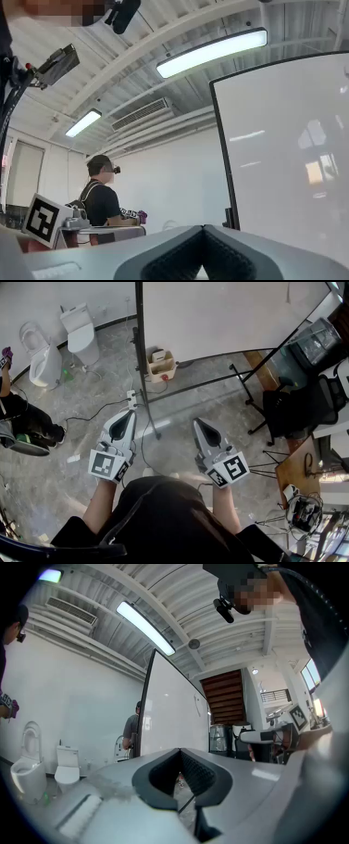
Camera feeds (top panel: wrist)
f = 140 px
[request] For this image, determine the depth of the surface at x=167, y=199. Tell me briefly.
[reply] 8.4 feet, roughly.
[request] quick q: the surface at x=171, y=158 under 5.2 feet from the cam? (Y/N)
[reply] N.
[request] Next: the surface at x=286, y=184 or the surface at x=180, y=58, which is closer to the camera? Tell me briefly.
[reply] The surface at x=286, y=184, I think.
[request] Range to the surface at x=160, y=193? Tell me briefly.
[reply] Somewhere near 8.8 feet.
